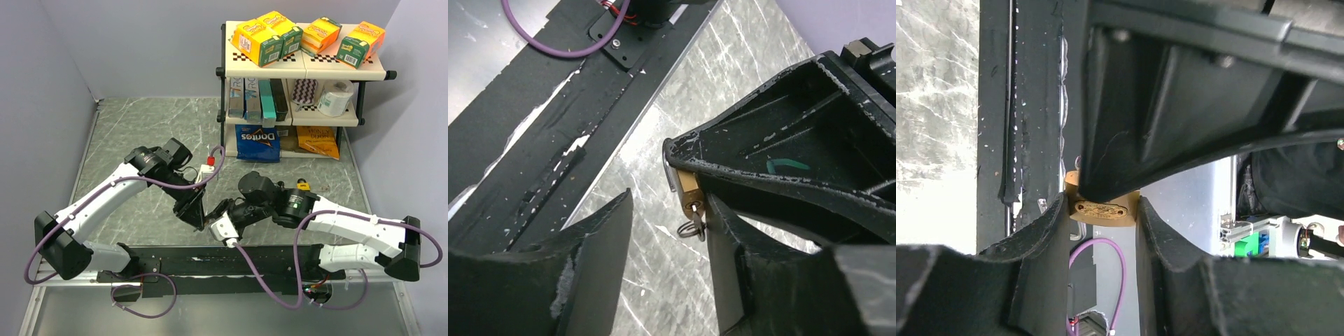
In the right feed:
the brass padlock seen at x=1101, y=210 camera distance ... 13.7 centimetres
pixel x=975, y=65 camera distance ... 30.2 centimetres
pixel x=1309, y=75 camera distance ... 7.0 centimetres
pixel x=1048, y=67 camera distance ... 35.7 centimetres
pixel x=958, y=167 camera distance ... 29.5 centimetres
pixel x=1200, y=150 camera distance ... 9.5 centimetres
